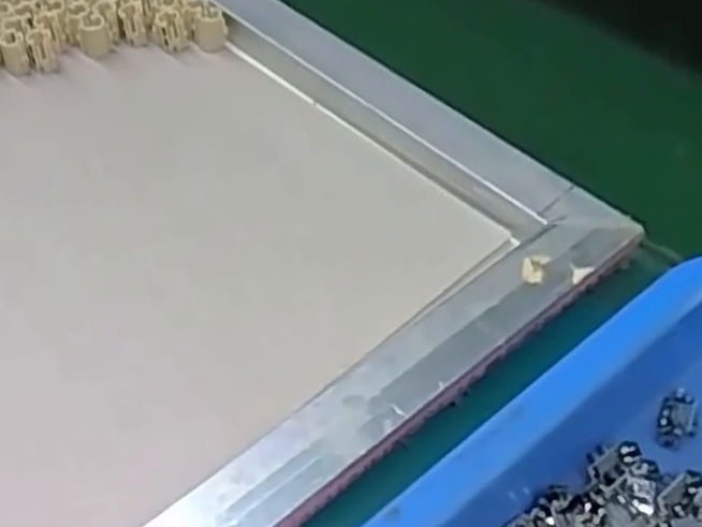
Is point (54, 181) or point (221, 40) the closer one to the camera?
point (54, 181)

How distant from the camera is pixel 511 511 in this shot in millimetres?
307

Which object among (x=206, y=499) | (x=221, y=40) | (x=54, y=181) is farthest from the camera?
(x=221, y=40)

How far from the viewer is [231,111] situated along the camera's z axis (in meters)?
0.47

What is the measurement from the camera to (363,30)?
2.295ft

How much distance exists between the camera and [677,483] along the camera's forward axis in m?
0.33

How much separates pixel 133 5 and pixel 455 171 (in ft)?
0.70

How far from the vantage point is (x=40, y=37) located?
0.47 metres

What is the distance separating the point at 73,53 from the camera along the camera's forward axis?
48.3cm

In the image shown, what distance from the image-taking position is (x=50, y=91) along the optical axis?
1.556 ft

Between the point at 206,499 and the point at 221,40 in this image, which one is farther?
the point at 221,40

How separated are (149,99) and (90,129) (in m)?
0.04

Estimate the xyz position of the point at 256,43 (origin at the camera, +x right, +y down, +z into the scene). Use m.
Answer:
(-0.056, -0.123, 0.475)

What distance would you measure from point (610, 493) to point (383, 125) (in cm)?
21.3

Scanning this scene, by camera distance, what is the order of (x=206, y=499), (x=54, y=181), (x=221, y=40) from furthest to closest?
(x=221, y=40), (x=54, y=181), (x=206, y=499)

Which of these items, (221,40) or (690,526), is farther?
(221,40)

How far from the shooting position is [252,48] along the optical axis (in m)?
0.48

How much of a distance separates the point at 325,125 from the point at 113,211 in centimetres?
12.2

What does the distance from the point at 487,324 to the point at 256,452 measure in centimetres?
11.1

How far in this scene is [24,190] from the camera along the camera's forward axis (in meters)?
0.43

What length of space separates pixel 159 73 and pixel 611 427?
0.31 meters

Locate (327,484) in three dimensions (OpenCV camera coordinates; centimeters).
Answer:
(-0.9, 8.0, 29.9)

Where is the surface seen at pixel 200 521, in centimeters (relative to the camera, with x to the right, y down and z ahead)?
(-5.3, 9.0, 28.3)
